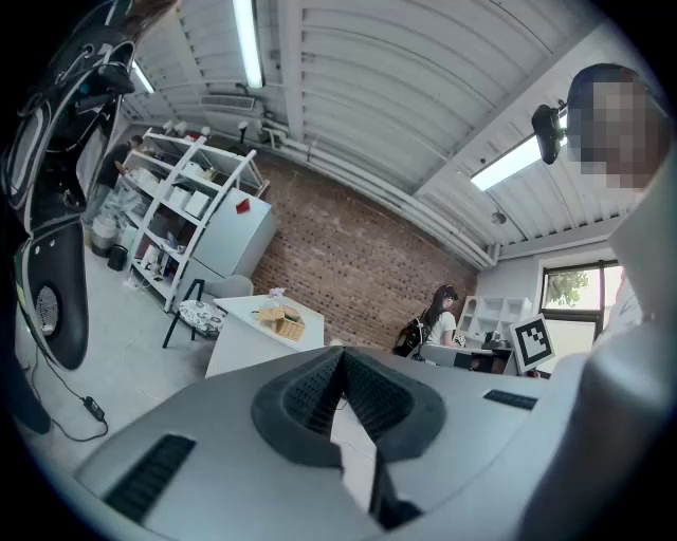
Report the depth value at the spot at (441,212). In metres, please. Roughly is fine.
Answer: 2.3 metres or so.
What's the depth of the spot at (463,319) in this frame (metres)? Roughly is fine.
Answer: It's 2.2 metres away.
Give the depth of the spot at (244,243) relative to the camera. In metres, please. Roughly is fine.
Answer: It's about 1.4 metres away.
Estimate the true distance between the spot at (441,212) and the spot at (244,243). In metres, please. Roughly is fine.
Answer: About 2.8 metres, straight-line.
what is distance of the spot at (415,178) to the camera
In metres, please. Roughly is fine.
Answer: The depth is 2.0 metres.
Is the distance from the camera to the spot at (346,145) greater than the distance to the spot at (489,271)? Answer yes or no.
Answer: No.
